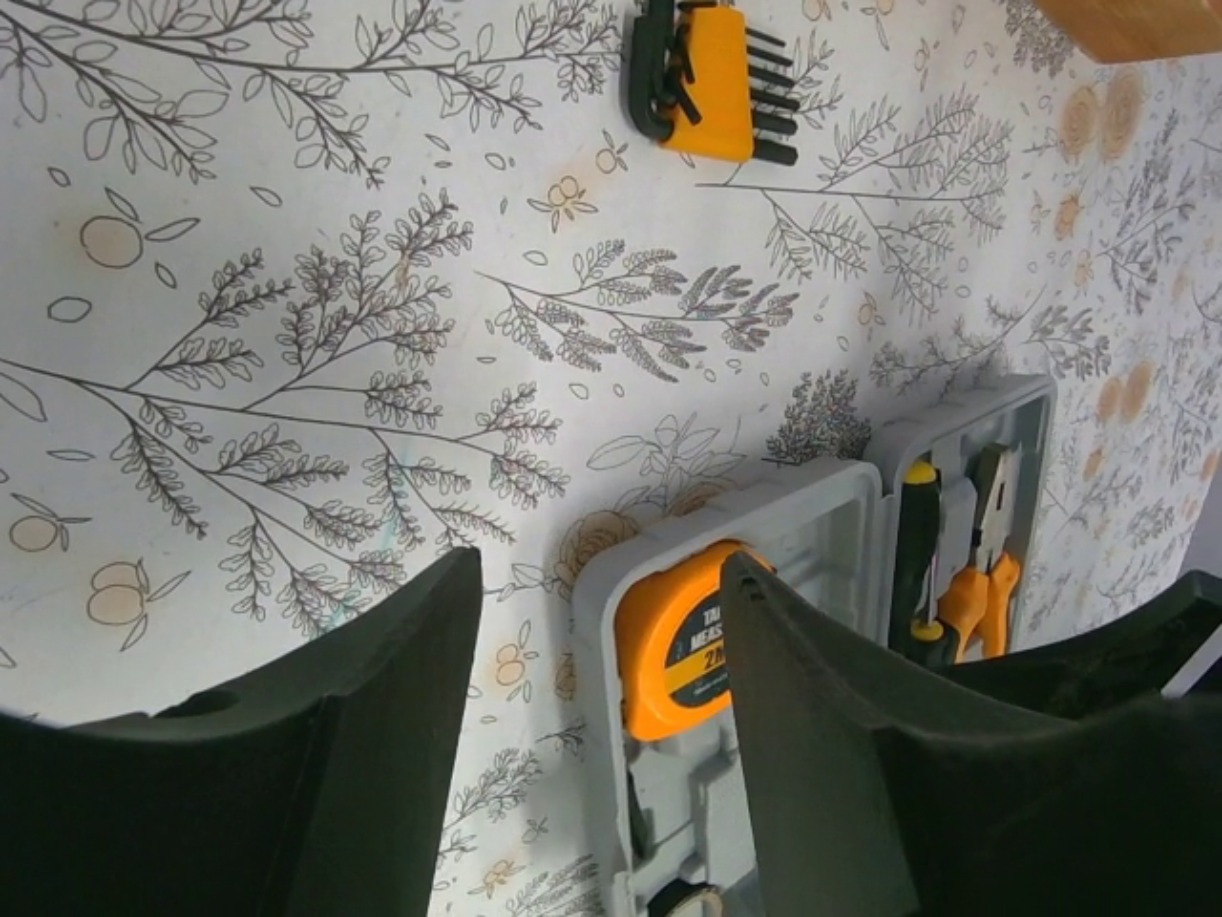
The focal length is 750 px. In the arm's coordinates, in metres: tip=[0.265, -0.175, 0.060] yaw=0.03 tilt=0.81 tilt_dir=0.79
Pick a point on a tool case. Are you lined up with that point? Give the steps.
Tool case: pixel (669, 816)
Spot straight below the gripper: (475, 486)
Error right in the image ≈ 0.060 m
Error up in the image ≈ -0.135 m
Image right, in the arm's axes = (cos(yaw), sin(yaw)) = (cos(0.03), sin(0.03)) = (1.000, 0.030)
Image up, in the arm's axes = (-sin(yaw), cos(yaw)) = (-0.030, 1.000)
Move = error right × image right + error up × image up = 0.060 × (1.000, 0.030) + (-0.135) × (-0.030, 1.000) = (0.064, -0.133) m
Target = tip + move = (0.265, -0.175) + (0.064, -0.133) = (0.329, -0.308) m
Length of the move = √(0.064² + (-0.133)²) = 0.148 m
Lined up (within 0.02 m)? 0.148 ≥ 0.02, so no
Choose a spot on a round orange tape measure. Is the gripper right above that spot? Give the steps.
Round orange tape measure: pixel (669, 619)
Spot straight below the gripper: (475, 486)
Error right in the image ≈ 0.040 m
Error up in the image ≈ -0.039 m
Image right, in the arm's axes = (cos(yaw), sin(yaw)) = (cos(0.03), sin(0.03)) = (1.000, 0.030)
Image up, in the arm's axes = (-sin(yaw), cos(yaw)) = (-0.030, 1.000)
Move = error right × image right + error up × image up = 0.040 × (1.000, 0.030) + (-0.039) × (-0.030, 1.000) = (0.041, -0.038) m
Target = tip + move = (0.265, -0.175) + (0.041, -0.038) = (0.306, -0.213) m
Length of the move = √(0.041² + (-0.038)²) = 0.056 m
Lined up (within 0.02 m)? 0.056 ≥ 0.02, so no
